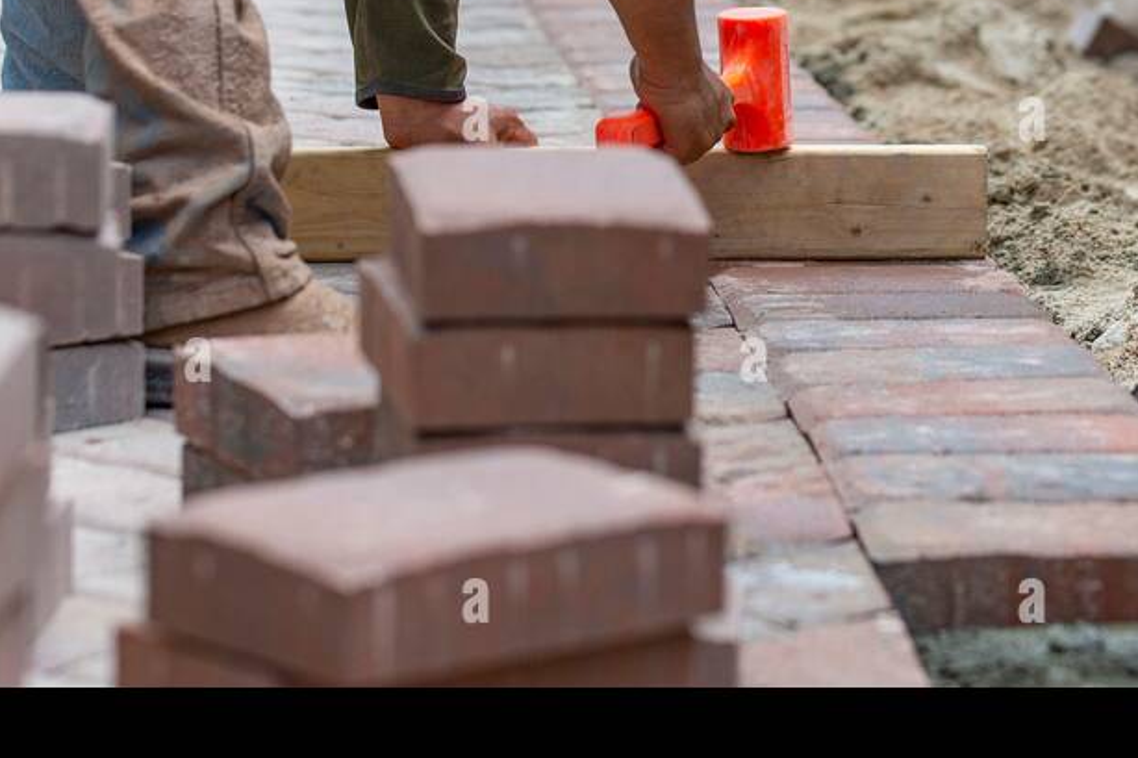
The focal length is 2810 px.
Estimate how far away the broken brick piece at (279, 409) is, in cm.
257.2
